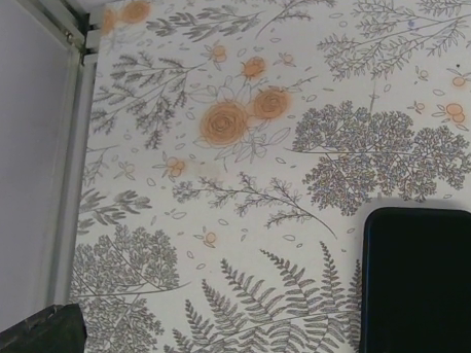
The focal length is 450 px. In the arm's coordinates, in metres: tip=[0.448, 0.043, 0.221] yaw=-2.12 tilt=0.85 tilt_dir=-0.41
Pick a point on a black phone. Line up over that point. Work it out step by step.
Black phone: at (423, 348)
Spot straight below the gripper: (348, 347)
Gap right in the picture ≈ 0.045 m
Gap up in the picture ≈ -0.001 m
Picture right, in the arm's axes = (cos(yaw), sin(yaw)) = (cos(-2.12), sin(-2.12)) = (-0.522, -0.853)
Picture up, in the arm's axes = (-sin(yaw), cos(yaw)) = (0.853, -0.522)
Move = gap right * picture right + gap up * picture up = 0.045 * (-0.522, -0.853) + (-0.001) * (0.853, -0.522) = (-0.024, -0.038) m
Goal = tip + move = (0.448, 0.043) + (-0.024, -0.038) = (0.424, 0.005) m
Length of the move = sqrt((-0.024)^2 + (-0.038)^2) = 0.045 m
Lined up already (within 0.02 m)? 0.045 >= 0.02, so no
